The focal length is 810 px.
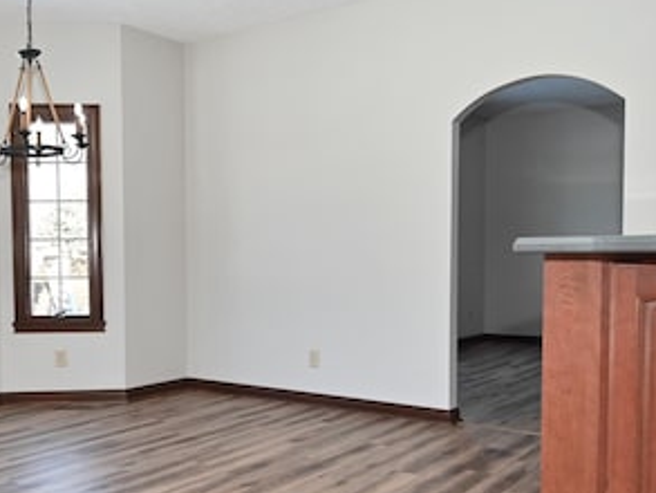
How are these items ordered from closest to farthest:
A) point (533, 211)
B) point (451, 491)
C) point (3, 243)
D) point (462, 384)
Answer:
1. point (451, 491)
2. point (3, 243)
3. point (462, 384)
4. point (533, 211)

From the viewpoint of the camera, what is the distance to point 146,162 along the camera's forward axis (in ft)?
21.0

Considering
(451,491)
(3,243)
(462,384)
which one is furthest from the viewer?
(462,384)

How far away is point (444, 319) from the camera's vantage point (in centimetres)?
558

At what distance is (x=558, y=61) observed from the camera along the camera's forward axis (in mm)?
5241

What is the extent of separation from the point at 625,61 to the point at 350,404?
2.81 meters

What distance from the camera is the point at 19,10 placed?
18.5 ft

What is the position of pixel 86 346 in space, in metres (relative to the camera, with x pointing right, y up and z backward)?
(-1.87, -0.77, -6.06)

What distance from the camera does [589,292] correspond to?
2110 mm

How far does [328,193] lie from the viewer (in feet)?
20.0

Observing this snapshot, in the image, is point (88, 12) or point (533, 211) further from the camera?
point (533, 211)

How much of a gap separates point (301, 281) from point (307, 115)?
1243mm

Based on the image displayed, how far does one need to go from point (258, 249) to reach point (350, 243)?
846 millimetres

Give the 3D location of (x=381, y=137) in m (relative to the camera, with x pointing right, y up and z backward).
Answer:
(0.35, 0.75, -5.88)

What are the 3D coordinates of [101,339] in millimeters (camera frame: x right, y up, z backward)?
(-1755, -720, -6096)

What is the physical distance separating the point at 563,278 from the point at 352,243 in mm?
3871

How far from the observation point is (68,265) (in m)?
6.10

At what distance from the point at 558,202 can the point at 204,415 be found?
612 cm

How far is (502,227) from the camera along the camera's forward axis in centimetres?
1078

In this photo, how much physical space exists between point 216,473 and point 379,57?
125 inches

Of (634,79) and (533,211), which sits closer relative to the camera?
(634,79)

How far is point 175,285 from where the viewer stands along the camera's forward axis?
21.9 feet

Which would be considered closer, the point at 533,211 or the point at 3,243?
the point at 3,243
